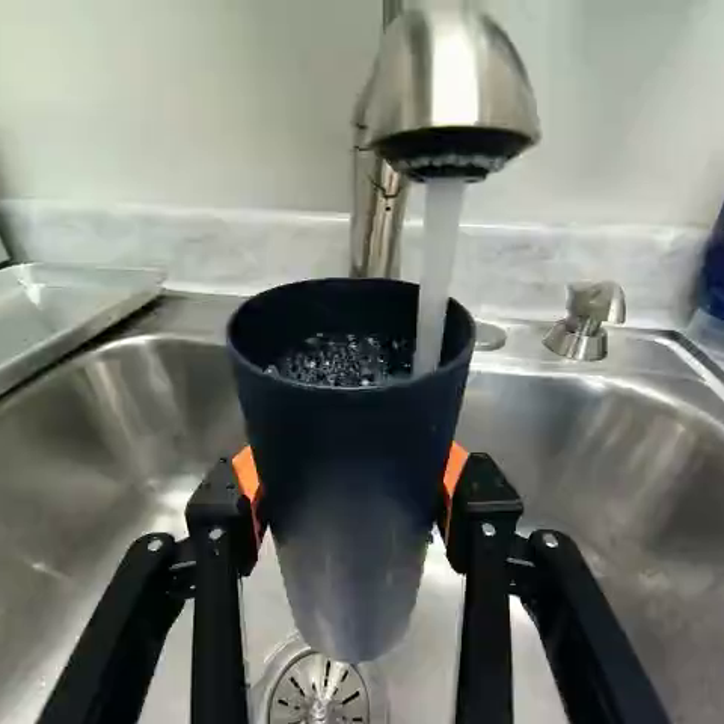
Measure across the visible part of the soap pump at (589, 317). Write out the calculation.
Actual size: about 7.3 cm
Endpoints: (571, 358), (606, 281)
Size in the image = sqrt((606 - 571)^2 + (358 - 281)^2) = 85 px
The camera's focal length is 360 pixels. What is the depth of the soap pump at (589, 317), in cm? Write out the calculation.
Depth = focal length * actual size / size in the image = 360 * 7.3 / 85 = 30.9 cm
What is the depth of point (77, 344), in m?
0.33
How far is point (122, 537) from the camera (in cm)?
37.7
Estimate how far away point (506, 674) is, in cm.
8.3
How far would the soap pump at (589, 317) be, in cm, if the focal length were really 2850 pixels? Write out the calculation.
Depth = focal length * actual size / size in the image = 2850 * 7.3 / 85 = 244.8 cm
